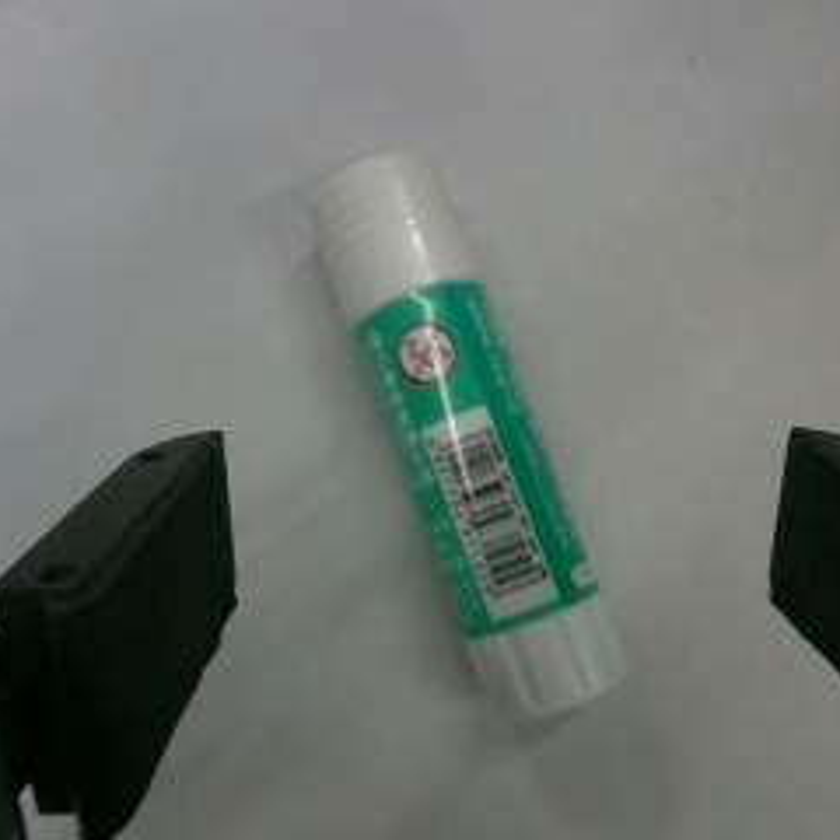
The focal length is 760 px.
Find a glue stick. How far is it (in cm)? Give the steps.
Location: (397, 253)
Edge pixels: (363, 162), (566, 710)
Size in pixels = sqrt((566 - 363)^2 + (710 - 162)^2) = 584 px
Real size: about 9.5 cm
Distance = focal length * real size / size in pixels = 760 * 9.5 / 584 = 12.4 cm
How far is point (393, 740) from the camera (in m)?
0.13
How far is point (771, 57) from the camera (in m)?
0.18
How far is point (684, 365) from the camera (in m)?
0.16
